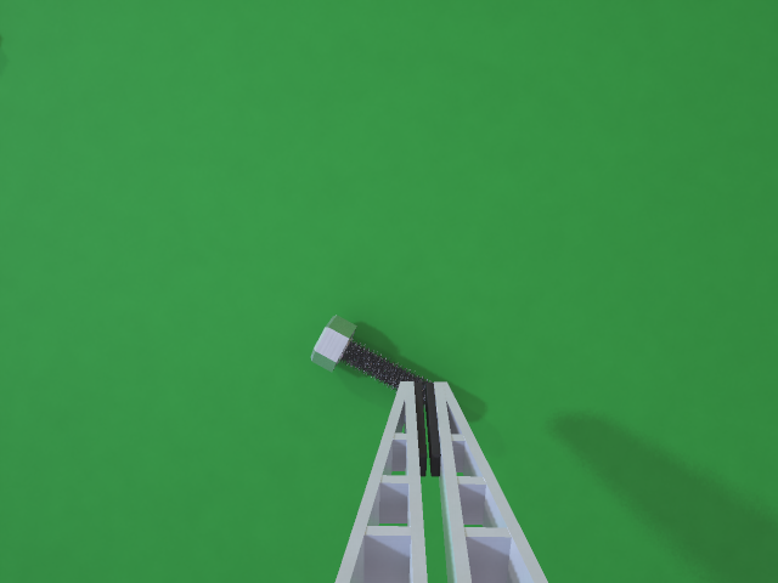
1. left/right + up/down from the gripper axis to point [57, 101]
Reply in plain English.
Shift 102 millimetres left and 52 millimetres up.
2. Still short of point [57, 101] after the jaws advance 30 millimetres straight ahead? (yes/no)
yes
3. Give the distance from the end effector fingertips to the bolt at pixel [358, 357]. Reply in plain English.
It measures 34 millimetres.
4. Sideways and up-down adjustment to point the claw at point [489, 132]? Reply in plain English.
Needs 20 millimetres right and 44 millimetres up to point at point [489, 132].
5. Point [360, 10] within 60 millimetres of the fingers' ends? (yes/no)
no
